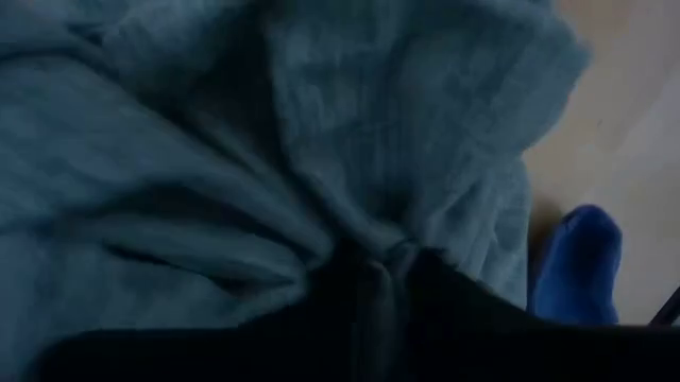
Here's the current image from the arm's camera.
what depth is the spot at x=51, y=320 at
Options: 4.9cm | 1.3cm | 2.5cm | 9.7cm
9.7cm
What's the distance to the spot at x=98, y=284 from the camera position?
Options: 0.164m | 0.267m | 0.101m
0.101m
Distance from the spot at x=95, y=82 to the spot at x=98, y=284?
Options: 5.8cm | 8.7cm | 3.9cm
5.8cm
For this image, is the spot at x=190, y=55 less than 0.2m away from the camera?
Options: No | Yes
Yes
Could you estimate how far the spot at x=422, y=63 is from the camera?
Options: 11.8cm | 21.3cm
11.8cm
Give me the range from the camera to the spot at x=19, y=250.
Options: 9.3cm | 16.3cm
9.3cm
